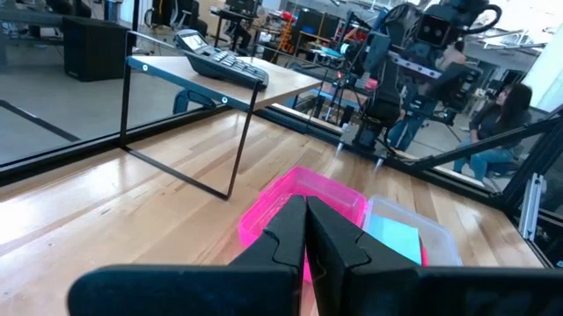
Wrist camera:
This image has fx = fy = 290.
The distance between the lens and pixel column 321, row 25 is 134.9 in.
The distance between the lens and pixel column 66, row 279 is 9.7 in.
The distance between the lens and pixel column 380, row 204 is 18.6 in.
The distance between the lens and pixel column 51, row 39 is 124.5 in.
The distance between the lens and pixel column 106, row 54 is 109.3 in.
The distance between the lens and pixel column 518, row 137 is 24.6 in.
